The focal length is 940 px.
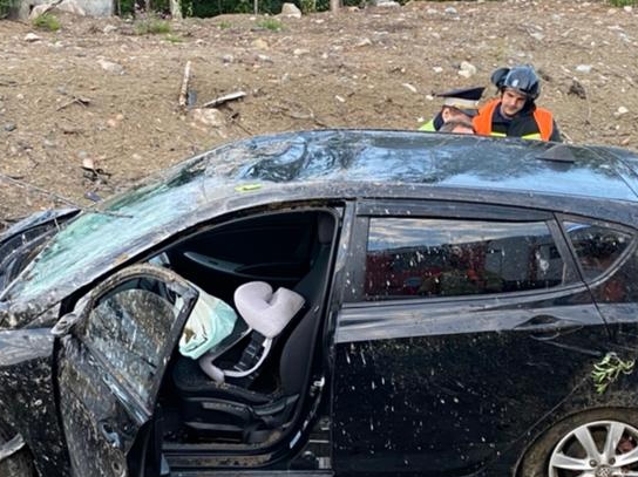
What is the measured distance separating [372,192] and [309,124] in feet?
18.8

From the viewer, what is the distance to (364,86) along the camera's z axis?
10.1 m

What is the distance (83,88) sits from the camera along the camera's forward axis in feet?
30.1

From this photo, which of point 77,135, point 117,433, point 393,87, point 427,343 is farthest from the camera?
point 393,87

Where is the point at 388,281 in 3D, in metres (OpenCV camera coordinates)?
(0.27, 0.18, 3.73)

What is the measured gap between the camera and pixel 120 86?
936 cm

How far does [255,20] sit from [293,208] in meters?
11.5

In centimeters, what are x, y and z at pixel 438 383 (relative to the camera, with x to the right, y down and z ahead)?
(47, 58, 369)

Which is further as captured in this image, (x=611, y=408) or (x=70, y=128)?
(x=70, y=128)

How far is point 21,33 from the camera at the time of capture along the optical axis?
1278 centimetres

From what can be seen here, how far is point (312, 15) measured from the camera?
15665 mm

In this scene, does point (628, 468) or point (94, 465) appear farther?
point (628, 468)

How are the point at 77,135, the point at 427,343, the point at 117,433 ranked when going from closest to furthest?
the point at 117,433 → the point at 427,343 → the point at 77,135

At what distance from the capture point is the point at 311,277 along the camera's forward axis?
430 centimetres

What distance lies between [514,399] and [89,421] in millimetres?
1668

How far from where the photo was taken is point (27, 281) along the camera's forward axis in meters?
3.96

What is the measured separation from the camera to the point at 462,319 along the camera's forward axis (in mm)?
3693

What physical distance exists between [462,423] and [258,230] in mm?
1648

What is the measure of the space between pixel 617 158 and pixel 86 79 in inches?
244

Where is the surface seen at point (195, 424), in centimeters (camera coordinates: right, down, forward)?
(-51, 77, 383)

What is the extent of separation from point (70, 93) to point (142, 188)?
15.7 feet

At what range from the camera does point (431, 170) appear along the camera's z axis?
4022 mm

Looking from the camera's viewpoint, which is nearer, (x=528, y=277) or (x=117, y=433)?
(x=117, y=433)
